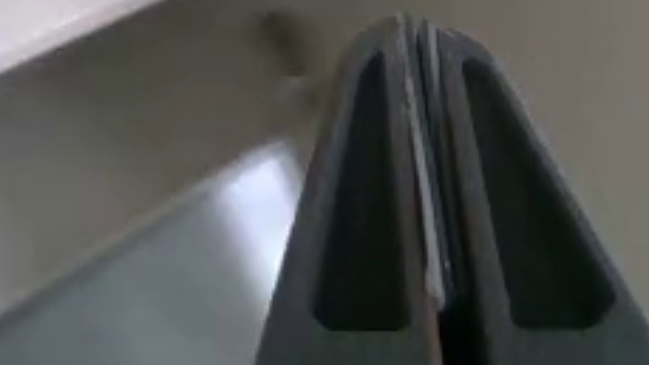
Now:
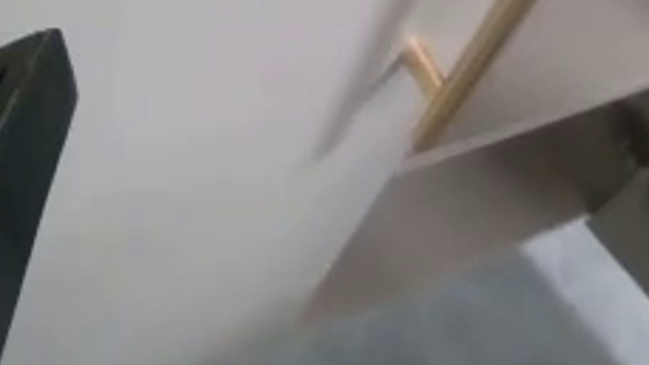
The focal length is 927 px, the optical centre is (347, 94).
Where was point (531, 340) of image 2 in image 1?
[221, 297]
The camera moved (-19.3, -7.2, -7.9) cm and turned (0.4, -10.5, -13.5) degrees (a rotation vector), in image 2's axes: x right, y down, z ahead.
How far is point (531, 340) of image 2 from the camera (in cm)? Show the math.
Same point in image 1: (221, 297)
Lens distortion: small
Corrected for the turn = (221, 297) rotated by (-0.4, 10.5, 13.5) degrees = (346, 286)
Parallax in x = 346 - 531 = -185 px
Pixels from centre = 346 - 347 = -1 px
Depth = (focal length · move right - pixels from centre · move ahead) / parallax = (927 · (-19.3) - (-1) · (-7.9)) / (-185) = (-17891.1 - 7.9) / (-185) = -17899 / (-185) = 96.8 cm
